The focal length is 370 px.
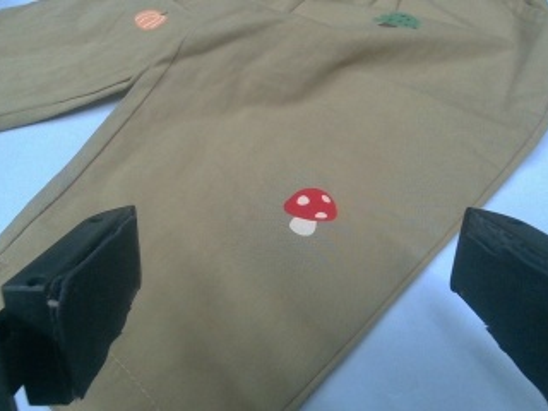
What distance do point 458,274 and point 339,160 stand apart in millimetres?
108

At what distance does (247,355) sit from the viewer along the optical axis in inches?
5.24

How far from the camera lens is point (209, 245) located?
161 mm

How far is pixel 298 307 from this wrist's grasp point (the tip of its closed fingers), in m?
0.04

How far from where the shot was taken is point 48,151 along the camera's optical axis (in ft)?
0.64

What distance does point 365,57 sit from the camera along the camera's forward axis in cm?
23.1

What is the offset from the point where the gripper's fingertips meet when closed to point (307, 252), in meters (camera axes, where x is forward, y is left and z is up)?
(0.047, -0.010, -0.012)

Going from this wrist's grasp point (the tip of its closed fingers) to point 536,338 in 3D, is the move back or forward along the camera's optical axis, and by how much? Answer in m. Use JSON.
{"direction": "back", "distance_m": 0.041}

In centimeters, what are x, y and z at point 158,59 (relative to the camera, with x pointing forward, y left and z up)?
(23.1, 7.3, 9.2)

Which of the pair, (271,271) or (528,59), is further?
(528,59)

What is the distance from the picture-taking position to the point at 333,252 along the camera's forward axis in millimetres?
160

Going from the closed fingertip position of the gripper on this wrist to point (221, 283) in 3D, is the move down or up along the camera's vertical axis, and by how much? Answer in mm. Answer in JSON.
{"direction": "down", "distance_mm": 23}

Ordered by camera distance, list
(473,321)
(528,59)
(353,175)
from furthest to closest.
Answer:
(528,59), (353,175), (473,321)

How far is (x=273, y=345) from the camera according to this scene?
136 millimetres

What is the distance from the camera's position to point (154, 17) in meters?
0.28

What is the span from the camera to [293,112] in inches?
8.39

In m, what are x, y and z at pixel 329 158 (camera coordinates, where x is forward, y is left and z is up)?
(0.193, -0.028, 0.024)

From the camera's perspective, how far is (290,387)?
0.13m

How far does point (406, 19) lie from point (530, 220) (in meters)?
0.16

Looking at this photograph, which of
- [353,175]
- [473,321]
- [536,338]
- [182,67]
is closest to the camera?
[536,338]

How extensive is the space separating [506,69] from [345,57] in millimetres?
103

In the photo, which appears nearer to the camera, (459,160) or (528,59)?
(459,160)

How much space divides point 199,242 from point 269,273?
0.112 feet

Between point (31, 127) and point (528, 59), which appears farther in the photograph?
point (528, 59)

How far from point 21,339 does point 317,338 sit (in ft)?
0.33

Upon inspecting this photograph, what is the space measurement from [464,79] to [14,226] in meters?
0.26

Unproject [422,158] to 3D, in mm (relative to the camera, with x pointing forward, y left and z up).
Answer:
(193, -75, 24)
